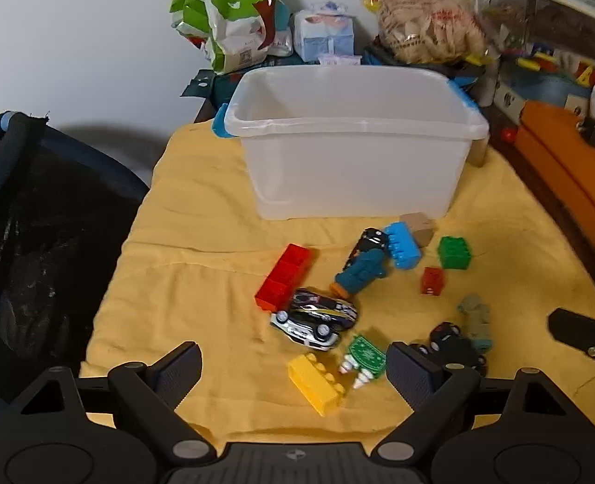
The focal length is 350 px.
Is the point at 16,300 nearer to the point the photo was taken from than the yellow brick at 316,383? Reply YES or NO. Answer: NO.
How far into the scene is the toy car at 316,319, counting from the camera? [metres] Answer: Around 0.311 metres.
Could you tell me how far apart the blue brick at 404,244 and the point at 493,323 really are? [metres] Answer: Straight line: 0.129 metres.
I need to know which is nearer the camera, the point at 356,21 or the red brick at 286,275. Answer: That's the red brick at 286,275.
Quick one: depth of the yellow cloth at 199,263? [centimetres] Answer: 38.1 centimetres from the camera.
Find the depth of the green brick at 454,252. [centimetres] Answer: 35.3 centimetres from the camera.
